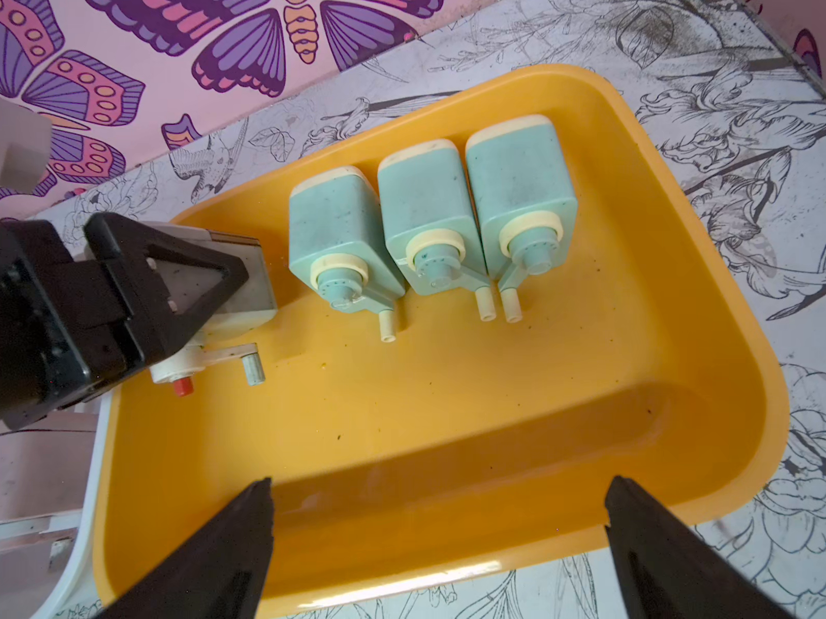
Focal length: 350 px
side offset from the gripper to the mint-collared sharpener at (515, 160): Right: 4 centimetres.
the mint-collared sharpener at (515, 160) distance to camera: 19 centimetres.
Wrist-cam up/down from the gripper's centerline toward the mint-collared sharpener at (515, 160): Up.
the yellow tray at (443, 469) axial distance ahead of gripper: 9 centimetres.
